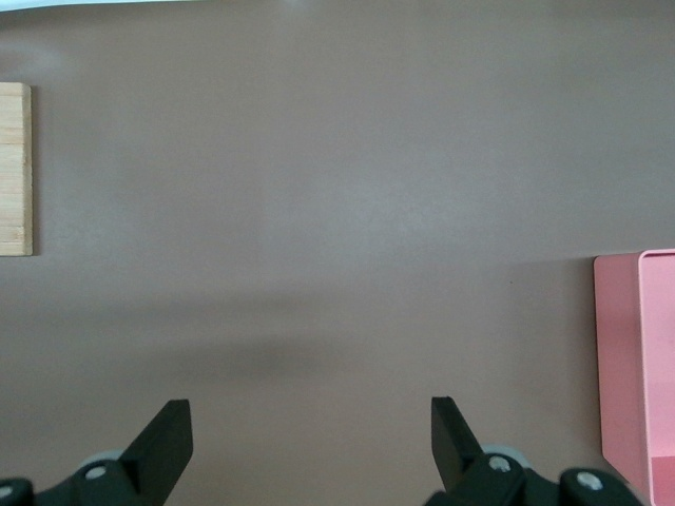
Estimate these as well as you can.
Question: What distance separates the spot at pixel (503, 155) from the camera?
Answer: About 58.9 centimetres

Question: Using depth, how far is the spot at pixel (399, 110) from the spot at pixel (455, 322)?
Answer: About 31.6 centimetres

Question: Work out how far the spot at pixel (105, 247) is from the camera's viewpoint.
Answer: About 58.0 centimetres

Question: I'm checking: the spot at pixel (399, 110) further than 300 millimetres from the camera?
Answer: Yes

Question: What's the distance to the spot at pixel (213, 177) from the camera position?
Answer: About 58.3 centimetres

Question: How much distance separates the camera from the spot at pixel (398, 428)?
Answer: About 58.9 centimetres

